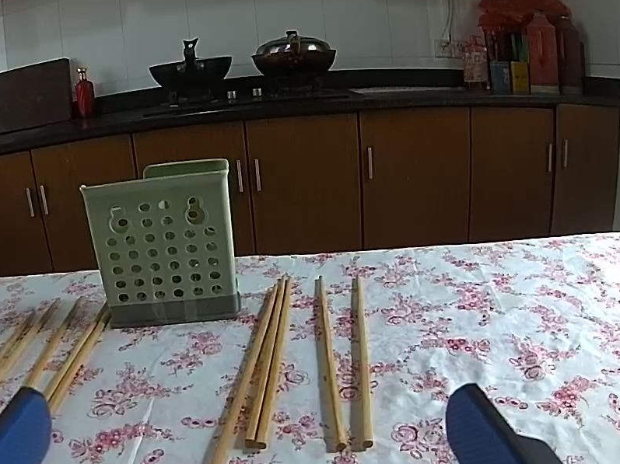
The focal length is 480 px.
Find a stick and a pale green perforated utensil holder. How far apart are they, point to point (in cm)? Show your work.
Stick: pixel (223, 438), depth ≈ 29.4 cm
Pale green perforated utensil holder: pixel (163, 242), depth ≈ 42.3 cm
Offset across the image ≈ 14.5 cm
Depth offset = 42.3 − 29.4 = 12.9 cm
Distance = √(offset across the image² + depth offset²) = √(14.5² + 12.9²) = 19.4 cm
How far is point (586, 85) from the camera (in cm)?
162.6
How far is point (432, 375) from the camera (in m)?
0.335
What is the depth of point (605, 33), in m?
1.426
